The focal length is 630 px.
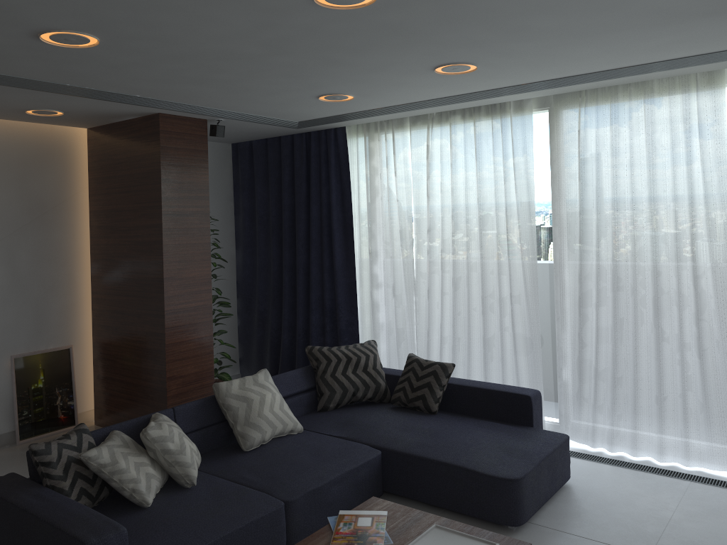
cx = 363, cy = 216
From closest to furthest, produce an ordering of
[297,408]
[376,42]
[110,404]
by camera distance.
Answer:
1. [376,42]
2. [297,408]
3. [110,404]

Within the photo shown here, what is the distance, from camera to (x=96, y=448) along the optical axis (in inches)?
120

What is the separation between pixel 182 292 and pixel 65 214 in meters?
1.37

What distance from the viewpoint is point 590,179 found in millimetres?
4471

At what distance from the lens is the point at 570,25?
292cm

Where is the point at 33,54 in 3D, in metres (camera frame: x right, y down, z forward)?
(-1.64, -0.81, 3.12)

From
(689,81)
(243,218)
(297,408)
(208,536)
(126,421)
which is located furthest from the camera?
(243,218)

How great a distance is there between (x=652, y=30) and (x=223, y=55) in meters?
2.13

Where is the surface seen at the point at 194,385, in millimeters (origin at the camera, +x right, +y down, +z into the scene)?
(-1334, 1339, 4961)

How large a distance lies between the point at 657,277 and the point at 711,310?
0.37 meters

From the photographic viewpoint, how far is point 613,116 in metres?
4.32

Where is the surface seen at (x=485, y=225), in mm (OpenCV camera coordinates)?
(968, 70, 4984)

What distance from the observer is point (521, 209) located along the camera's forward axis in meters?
4.81

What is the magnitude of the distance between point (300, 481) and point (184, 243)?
2.27 meters

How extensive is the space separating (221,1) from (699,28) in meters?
2.26

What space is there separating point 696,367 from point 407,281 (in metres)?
2.29

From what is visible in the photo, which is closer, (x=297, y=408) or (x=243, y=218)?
(x=297, y=408)

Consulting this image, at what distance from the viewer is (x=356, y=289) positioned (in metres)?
5.73

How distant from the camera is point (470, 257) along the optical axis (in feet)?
16.7

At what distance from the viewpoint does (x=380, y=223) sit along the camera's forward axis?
18.6ft

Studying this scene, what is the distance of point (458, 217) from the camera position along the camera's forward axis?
514cm

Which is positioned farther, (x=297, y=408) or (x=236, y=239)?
(x=236, y=239)

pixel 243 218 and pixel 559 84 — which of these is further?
pixel 243 218
